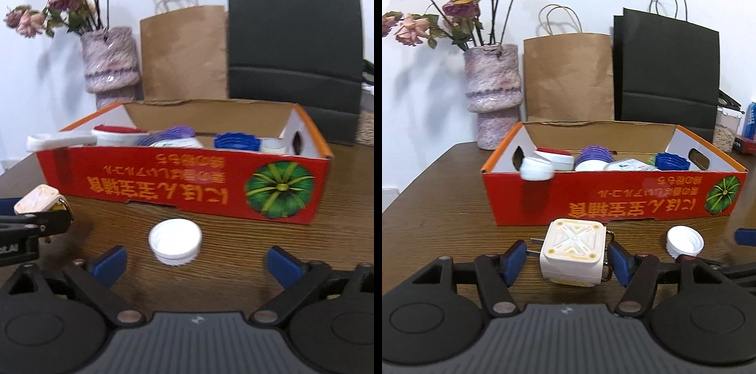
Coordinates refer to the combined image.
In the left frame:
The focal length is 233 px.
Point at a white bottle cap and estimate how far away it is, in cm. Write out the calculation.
Position in the image: (175, 241)
Edges: (149, 244), (201, 240)
Size in the image = √((201 - 149)² + (244 - 240)²) = 52 px
Real size ≈ 4.1 cm
Distance from the camera = focal length · real size / size in the image = 233 · 4.1 / 52 = 18.4 cm
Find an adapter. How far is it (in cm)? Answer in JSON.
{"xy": [38, 202], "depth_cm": 16.0}
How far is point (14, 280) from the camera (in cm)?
6.3
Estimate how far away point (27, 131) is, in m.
0.744
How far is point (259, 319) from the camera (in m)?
0.055
